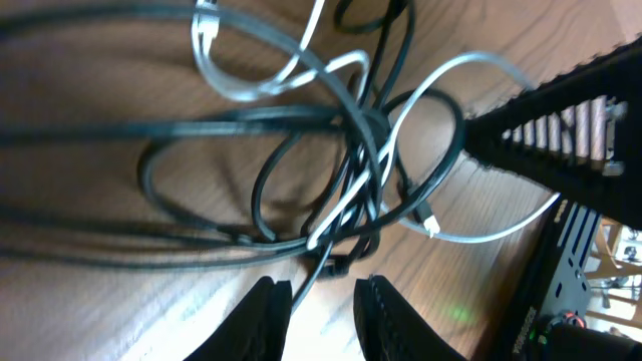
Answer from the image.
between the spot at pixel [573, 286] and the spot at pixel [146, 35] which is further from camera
the spot at pixel [573, 286]
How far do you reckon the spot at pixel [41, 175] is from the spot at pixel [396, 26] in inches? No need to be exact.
10 inches
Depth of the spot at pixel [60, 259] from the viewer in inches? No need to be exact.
5 inches
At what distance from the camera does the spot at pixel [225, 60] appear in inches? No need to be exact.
7 inches
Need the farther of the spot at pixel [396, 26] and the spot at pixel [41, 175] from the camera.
the spot at pixel [396, 26]
